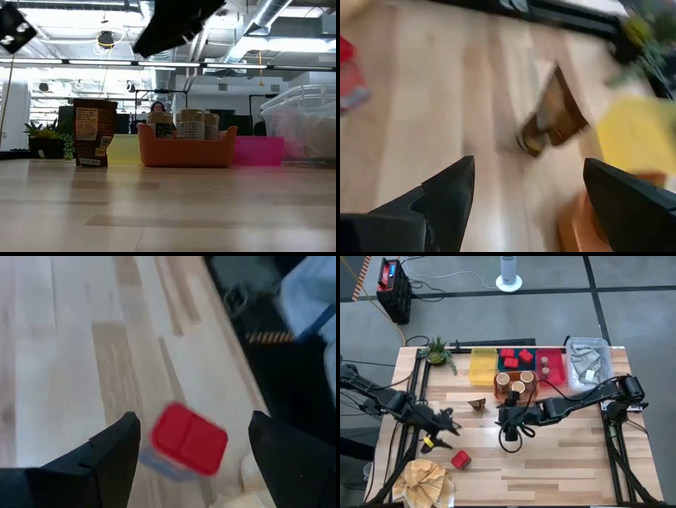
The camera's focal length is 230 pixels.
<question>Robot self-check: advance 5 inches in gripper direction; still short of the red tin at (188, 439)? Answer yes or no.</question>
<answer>No.</answer>
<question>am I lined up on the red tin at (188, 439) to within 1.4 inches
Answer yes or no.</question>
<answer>No.</answer>
